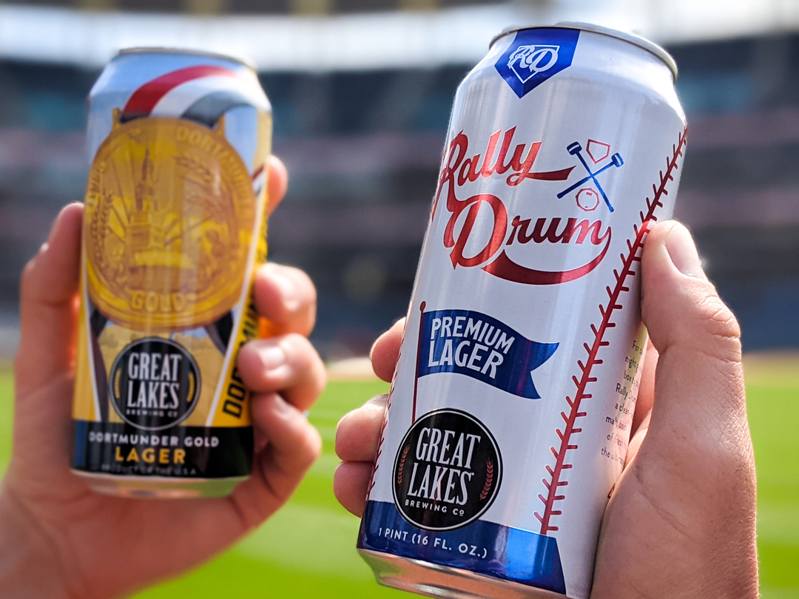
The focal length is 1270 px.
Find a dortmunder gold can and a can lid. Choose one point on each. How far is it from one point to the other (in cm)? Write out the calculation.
Dortmunder gold can: at (168, 272), depth ≈ 43.3 cm
Can lid: at (611, 34), depth ≈ 36.9 cm
Offset in the image plane ≈ 15.4 cm
Depth offset = 43.3 - 36.9 = 6.4 cm
Distance = sqrt(offset in the image plane^2 + depth offset^2) = sqrt(15.4^2 + 6.4^2) = 16.7 cm
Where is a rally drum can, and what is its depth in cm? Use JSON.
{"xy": [527, 325], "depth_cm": 35.1}
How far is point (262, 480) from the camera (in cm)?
52.4
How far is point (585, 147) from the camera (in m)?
0.353
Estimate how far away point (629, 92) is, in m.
0.359
